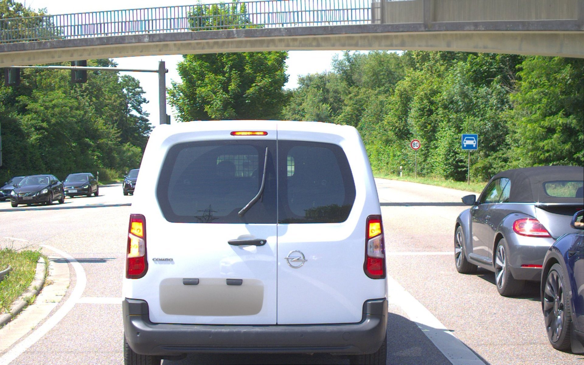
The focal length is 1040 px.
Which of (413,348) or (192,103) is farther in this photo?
(192,103)

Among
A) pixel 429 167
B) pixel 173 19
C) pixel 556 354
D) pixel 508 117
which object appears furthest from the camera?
pixel 429 167

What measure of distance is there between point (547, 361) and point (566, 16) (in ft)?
116

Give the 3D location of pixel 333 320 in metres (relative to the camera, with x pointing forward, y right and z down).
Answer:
(6.65, 0.28, 0.90)

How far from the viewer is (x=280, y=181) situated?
665cm

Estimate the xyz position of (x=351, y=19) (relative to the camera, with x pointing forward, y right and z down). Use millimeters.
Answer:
(36373, 2143, -5536)

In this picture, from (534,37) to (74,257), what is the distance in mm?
22713

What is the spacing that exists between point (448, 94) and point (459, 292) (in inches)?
2338

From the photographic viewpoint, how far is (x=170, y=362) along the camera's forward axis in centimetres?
671

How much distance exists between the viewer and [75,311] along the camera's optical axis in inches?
421

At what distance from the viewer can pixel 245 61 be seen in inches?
1885

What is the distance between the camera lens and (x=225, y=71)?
49.2 metres

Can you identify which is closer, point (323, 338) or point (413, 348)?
point (323, 338)

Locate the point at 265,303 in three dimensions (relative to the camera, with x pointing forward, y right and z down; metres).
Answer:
(6.64, -0.16, 0.79)

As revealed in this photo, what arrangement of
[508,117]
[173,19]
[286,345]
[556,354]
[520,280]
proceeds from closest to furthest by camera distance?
[286,345]
[556,354]
[520,280]
[173,19]
[508,117]

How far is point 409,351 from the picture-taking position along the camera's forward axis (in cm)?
862

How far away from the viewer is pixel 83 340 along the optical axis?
891 centimetres

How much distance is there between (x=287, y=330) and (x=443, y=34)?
30750 millimetres

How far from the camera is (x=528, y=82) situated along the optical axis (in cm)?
5329

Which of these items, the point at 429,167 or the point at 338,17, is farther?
the point at 429,167

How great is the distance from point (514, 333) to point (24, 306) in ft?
16.3

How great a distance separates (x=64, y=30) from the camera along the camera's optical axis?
39.6 metres

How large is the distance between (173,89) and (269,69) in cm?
799
